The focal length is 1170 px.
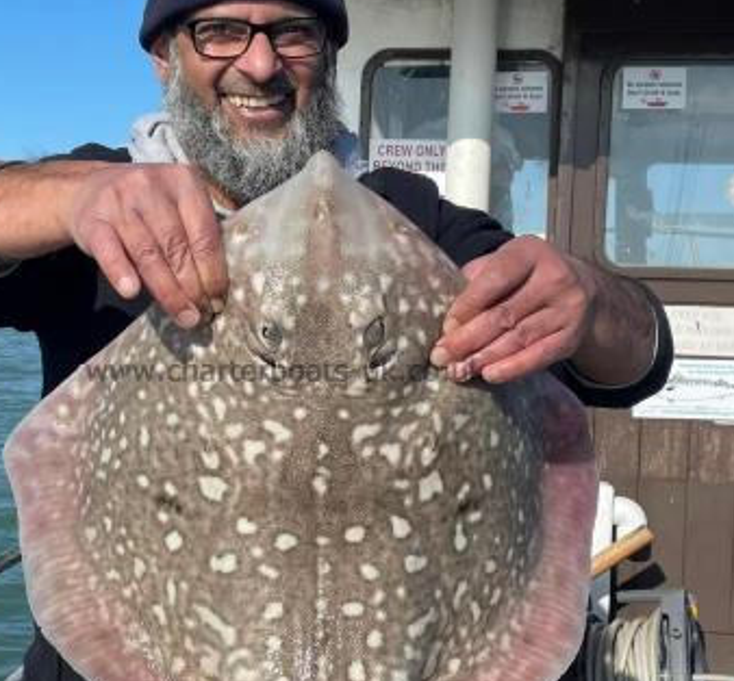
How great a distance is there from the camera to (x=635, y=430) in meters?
5.69

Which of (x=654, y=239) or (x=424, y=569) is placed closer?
(x=424, y=569)

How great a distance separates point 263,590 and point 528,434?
51 centimetres

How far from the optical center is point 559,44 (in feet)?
18.8

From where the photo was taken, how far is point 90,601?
1858 millimetres

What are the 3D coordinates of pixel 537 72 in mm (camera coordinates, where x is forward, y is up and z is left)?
(5768, 1301, -822)

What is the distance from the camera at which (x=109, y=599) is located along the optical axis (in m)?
1.85

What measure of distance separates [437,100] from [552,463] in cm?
418

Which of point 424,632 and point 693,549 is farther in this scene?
point 693,549

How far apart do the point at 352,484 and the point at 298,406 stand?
0.14 meters

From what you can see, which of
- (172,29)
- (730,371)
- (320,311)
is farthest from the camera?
(730,371)

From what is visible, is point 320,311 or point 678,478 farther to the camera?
point 678,478

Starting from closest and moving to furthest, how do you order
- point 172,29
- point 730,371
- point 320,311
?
point 320,311 → point 172,29 → point 730,371

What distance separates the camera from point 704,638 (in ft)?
18.3

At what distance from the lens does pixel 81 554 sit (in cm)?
187

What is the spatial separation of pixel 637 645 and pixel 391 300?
326cm

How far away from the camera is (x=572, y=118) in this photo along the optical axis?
18.7ft

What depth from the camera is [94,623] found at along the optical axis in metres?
1.85

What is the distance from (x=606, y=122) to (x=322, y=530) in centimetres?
439

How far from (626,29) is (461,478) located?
437 cm

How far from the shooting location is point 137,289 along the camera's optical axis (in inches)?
67.8

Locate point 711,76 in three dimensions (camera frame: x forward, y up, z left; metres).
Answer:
(5.71, 1.26, -1.63)

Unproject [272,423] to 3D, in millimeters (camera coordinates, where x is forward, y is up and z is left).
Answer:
(1698, -123, 139)
